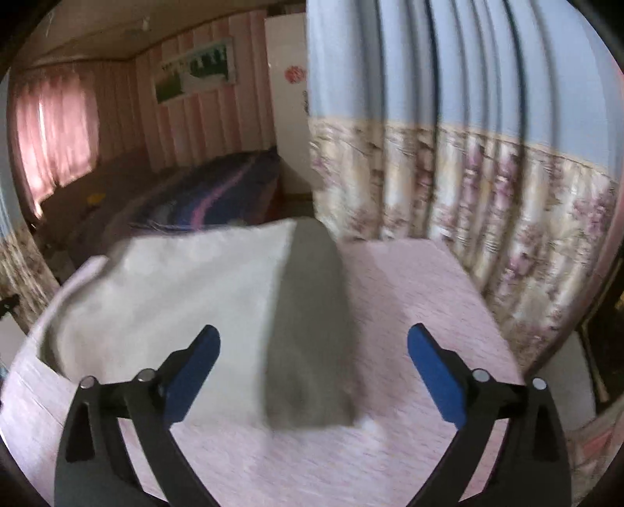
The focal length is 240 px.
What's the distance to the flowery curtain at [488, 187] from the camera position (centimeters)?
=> Approximately 39.0 cm.
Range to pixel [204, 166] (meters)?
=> Approximately 2.492 m.
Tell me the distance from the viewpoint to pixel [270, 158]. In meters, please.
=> Approximately 2.284 m.
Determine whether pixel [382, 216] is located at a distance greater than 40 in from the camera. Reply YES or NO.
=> NO.
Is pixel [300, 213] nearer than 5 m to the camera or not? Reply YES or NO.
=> YES.
